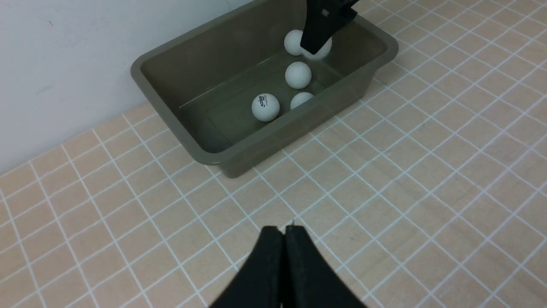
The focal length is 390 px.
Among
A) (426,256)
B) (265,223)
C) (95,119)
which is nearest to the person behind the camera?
(426,256)

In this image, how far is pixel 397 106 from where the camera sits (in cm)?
56.8

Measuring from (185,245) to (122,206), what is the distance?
107 mm

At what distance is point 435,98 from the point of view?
1.879 feet

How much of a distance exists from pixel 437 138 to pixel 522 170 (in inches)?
4.17

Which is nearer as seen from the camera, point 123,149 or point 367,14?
point 123,149

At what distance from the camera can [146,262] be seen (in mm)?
448

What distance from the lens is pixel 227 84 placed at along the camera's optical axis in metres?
0.617

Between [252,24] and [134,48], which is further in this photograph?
[252,24]

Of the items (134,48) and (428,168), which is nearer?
(428,168)

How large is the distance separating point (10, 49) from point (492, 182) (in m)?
0.603

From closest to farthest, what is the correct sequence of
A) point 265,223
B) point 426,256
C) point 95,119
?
point 426,256
point 265,223
point 95,119

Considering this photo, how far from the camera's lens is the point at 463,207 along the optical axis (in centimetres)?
46.0

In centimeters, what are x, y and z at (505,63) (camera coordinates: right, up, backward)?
(36.1, 14.9, -60.8)

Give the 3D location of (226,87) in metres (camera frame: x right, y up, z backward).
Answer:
(-0.079, 0.113, -0.613)

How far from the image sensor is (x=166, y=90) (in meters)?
0.566

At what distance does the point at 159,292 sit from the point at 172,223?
0.084m

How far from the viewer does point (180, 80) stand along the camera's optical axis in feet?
1.874

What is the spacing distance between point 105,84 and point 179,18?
14.4 centimetres

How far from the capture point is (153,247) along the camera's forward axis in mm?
459

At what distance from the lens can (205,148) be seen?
0.541 metres

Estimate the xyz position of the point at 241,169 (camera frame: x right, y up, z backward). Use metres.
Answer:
(-0.043, -0.013, -0.492)

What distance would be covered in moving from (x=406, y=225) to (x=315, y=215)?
10.6 cm
